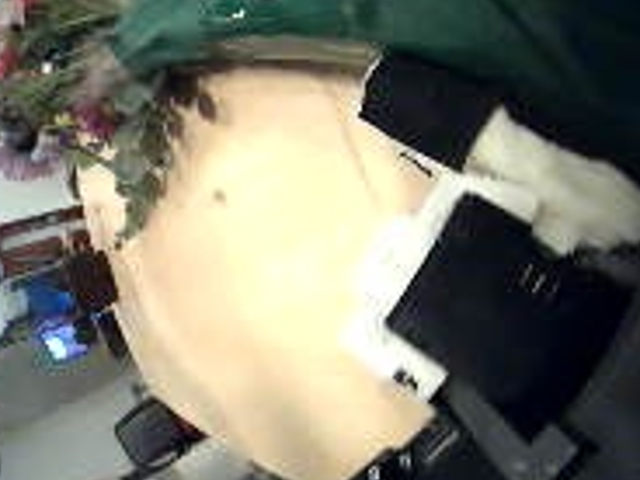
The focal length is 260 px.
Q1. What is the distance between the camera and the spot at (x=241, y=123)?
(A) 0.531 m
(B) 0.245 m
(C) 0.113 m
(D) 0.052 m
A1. C

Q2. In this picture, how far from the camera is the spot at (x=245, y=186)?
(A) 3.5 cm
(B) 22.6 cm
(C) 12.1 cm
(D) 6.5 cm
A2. C

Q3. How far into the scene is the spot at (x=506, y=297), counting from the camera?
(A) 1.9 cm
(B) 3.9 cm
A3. B

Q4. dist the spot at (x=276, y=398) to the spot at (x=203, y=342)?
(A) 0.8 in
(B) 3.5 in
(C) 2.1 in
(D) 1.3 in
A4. B

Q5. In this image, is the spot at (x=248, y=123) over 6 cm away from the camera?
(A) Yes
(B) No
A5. A

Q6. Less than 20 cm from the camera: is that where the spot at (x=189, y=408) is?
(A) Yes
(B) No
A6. B

